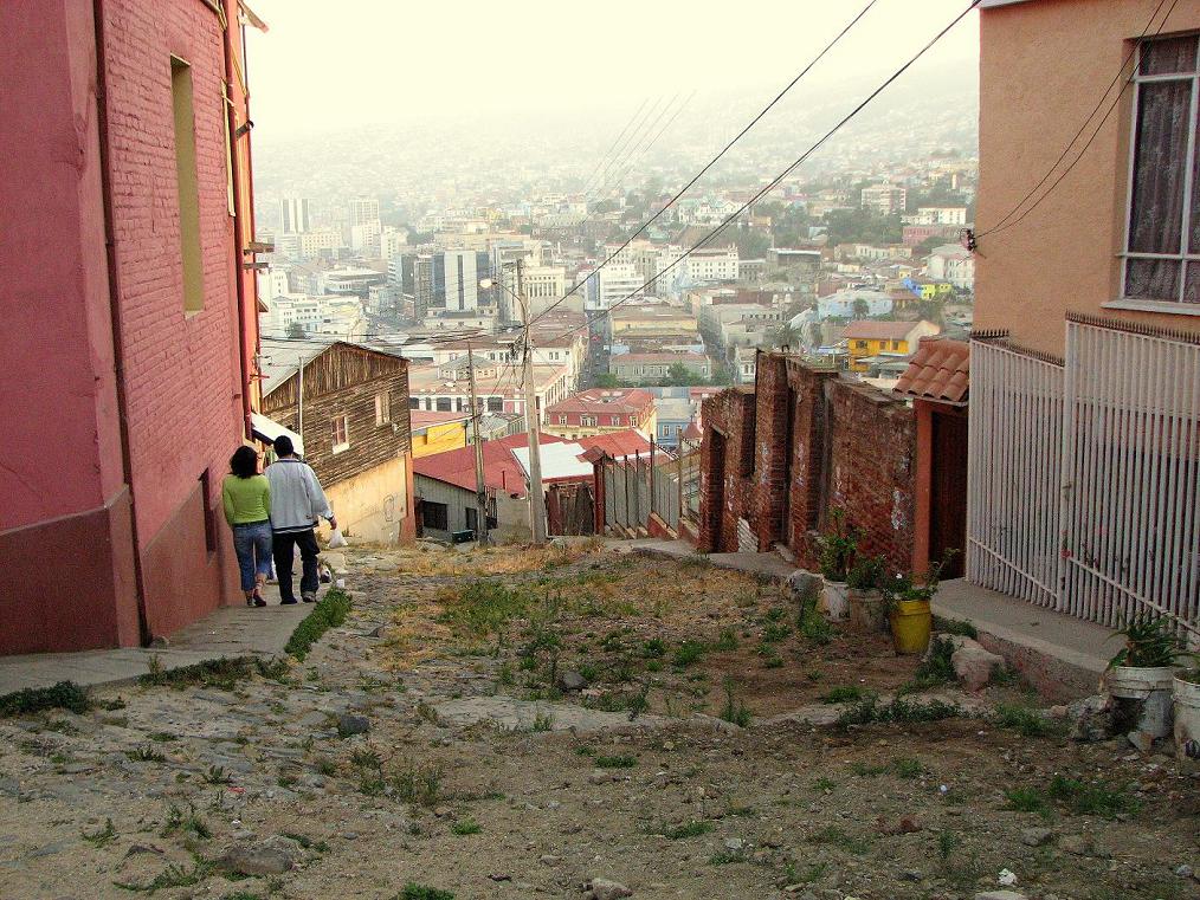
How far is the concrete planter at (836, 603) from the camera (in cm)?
955.5
